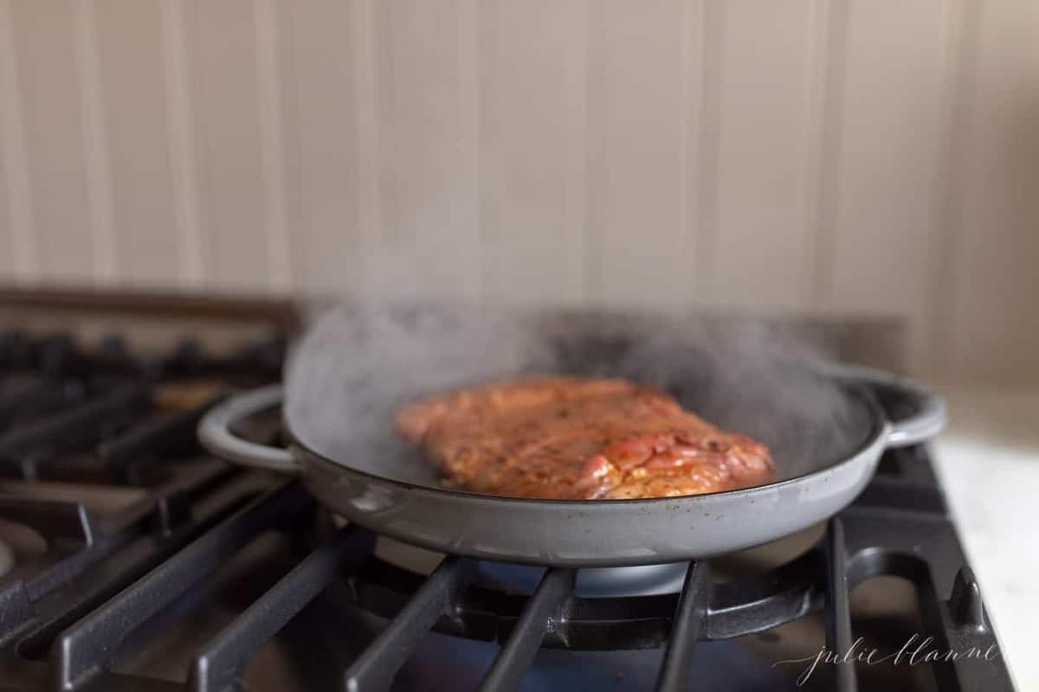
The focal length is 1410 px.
Q1. Of the pan handle seen at (902, 405) and the seasoned meat seen at (580, 442), which has the smaller depth?
A1. seasoned meat

Q2. How far from the camera would you say pixel (345, 23) is? Measure in inches. Round it. Number only.
A2. 40

Q3. what is distance of pixel (245, 294) to the camera
Measure in inches. Round it. Number only.
A3. 43

Q4. For this image, determine the depth of pixel (275, 224). Measure in inches. Round it. Number only.
A4. 42

Q5. Give me the depth of pixel (181, 239). Measure in inches. Round it. Number only.
A5. 43

Q6. Compute the norm of the vector from the pan handle seen at (902, 405) to the seasoned meat seen at (580, 442). Measure in inches. Round it. Number only.
A6. 9

Q7. What is the Euclidean distance between pixel (345, 23) and pixel (181, 239)? Measure in inches. Round it. Number only.
A7. 9

